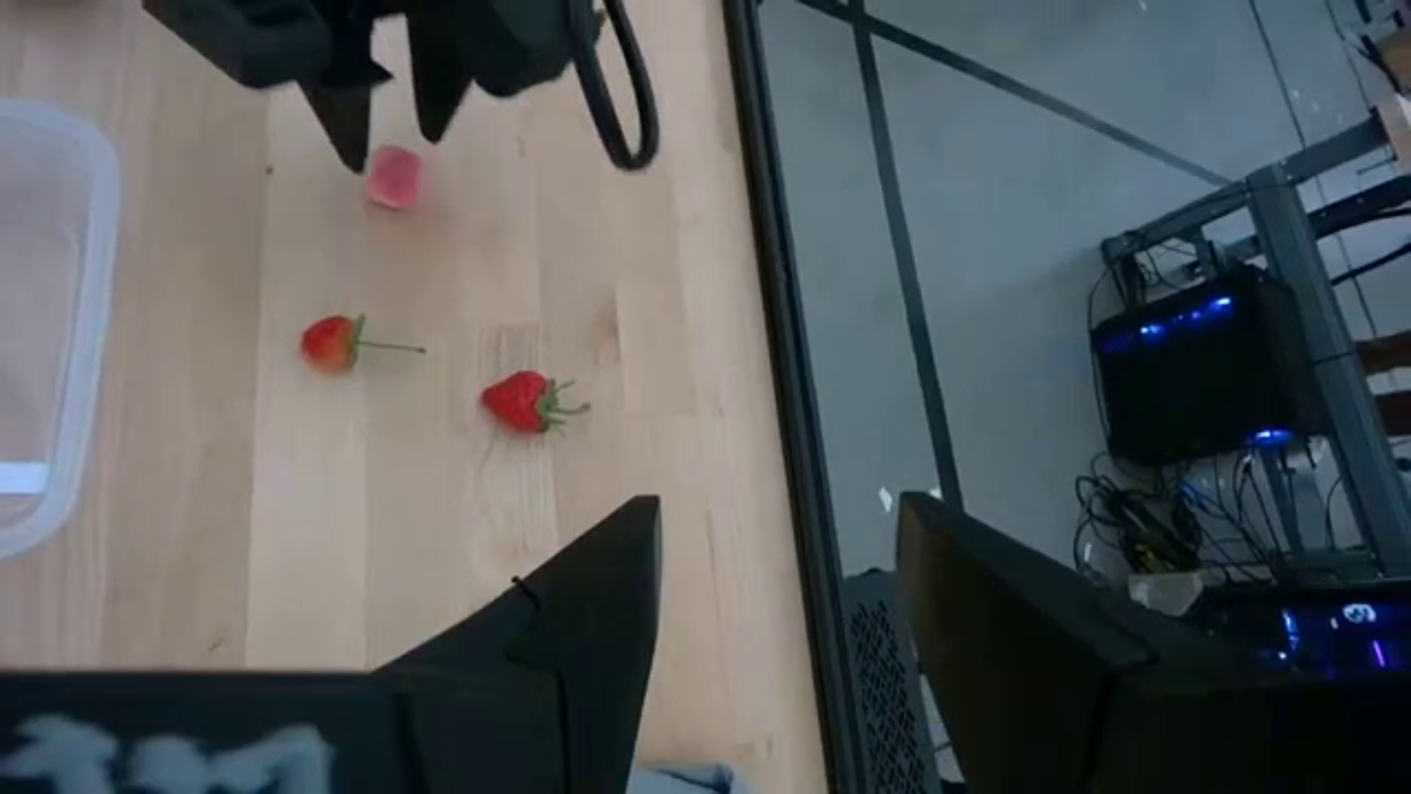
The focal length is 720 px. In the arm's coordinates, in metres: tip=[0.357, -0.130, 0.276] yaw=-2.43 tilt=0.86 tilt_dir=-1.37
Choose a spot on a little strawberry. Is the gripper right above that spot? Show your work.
Little strawberry: pixel (521, 402)
Going straight down, the gripper lands at: (428, 623)
Offset right in the image ≈ 0.026 m
Offset up in the image ≈ 0.110 m
Image right, in the arm's axes = (cos(yaw), sin(yaw)) = (cos(-2.43), sin(-2.43)) = (-0.757, -0.653)
Image up, in the arm's axes = (-sin(yaw), cos(yaw)) = (0.653, -0.757)
Move = offset right · image right + offset up · image up = 0.026 · (-0.757, -0.653) + 0.110 · (0.653, -0.757) = (0.052, -0.100) m
Target = tip + move = (0.357, -0.130) + (0.052, -0.100) = (0.409, -0.230) m
Distance to move = √(0.052² + (-0.100)²) = 0.113 m
Lined up (within 0.02 m)? 0.113 ≥ 0.02, so no
